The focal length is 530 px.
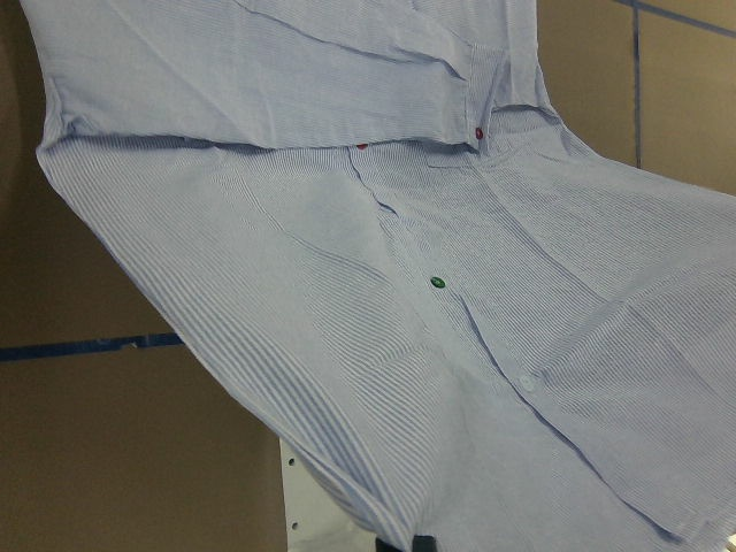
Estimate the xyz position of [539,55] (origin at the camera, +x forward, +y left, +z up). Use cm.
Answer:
(63.4, -20.3, 26.5)

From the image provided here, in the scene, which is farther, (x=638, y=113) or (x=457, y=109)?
(x=638, y=113)

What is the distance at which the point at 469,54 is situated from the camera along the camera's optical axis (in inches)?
22.14

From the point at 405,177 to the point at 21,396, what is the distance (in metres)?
0.364

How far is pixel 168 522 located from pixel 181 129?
0.319 m

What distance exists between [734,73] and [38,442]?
1034mm

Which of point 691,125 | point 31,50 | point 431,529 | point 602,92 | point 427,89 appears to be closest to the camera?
point 431,529

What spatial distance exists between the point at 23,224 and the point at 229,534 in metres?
0.303

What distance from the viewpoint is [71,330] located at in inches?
16.33

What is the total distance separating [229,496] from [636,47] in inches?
29.30

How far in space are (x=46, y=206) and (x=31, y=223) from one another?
17 mm

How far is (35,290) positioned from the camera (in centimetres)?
40.3

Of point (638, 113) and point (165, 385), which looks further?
point (638, 113)

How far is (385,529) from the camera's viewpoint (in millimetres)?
185

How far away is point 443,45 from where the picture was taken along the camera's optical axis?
54.6 cm

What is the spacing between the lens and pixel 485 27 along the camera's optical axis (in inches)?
22.97

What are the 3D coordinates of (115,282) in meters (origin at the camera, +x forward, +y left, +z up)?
(0.428, 0.202, -0.003)

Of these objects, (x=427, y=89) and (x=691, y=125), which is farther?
(x=691, y=125)

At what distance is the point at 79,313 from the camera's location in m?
0.417

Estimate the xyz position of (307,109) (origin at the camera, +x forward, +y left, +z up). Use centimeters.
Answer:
(46.6, 5.3, 14.8)

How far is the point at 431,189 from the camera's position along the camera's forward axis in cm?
51.7

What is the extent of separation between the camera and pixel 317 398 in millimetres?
235

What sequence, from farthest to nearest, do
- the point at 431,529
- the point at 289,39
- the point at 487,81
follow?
1. the point at 487,81
2. the point at 289,39
3. the point at 431,529
